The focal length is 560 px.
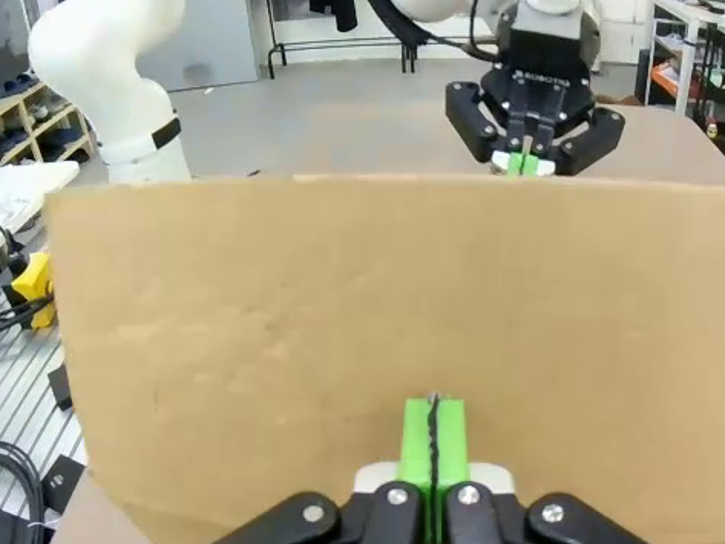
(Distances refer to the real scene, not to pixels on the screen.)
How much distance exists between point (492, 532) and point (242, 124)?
10.641 ft

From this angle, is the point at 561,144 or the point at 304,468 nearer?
the point at 304,468

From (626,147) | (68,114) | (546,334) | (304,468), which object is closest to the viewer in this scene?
(546,334)

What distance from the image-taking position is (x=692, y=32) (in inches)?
86.68

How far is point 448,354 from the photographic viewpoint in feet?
0.48

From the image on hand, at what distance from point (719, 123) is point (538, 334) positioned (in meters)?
2.98

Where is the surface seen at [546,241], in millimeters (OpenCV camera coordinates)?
(47, -8, 135)

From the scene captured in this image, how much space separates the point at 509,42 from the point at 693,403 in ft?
0.94

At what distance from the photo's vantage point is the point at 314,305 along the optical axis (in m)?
0.15

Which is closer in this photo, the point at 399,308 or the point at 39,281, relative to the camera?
the point at 399,308

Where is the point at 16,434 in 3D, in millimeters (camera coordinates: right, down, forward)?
(-410, 186, 533)

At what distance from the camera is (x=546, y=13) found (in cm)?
33.5

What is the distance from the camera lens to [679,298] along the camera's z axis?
0.13m

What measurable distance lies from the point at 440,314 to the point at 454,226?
2.4 cm

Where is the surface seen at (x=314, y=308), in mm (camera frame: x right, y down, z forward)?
(-13, 10, 152)

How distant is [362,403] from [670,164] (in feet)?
1.92

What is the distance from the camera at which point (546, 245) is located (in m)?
0.14

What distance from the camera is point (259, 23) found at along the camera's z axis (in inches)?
147.53

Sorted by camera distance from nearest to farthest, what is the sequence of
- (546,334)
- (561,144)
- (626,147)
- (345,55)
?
(546,334) → (561,144) → (626,147) → (345,55)

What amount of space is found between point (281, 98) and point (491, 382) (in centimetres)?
352.5

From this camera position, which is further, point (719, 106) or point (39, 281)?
point (719, 106)

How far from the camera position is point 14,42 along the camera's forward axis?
8.818 ft

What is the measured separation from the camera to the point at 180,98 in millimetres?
3717
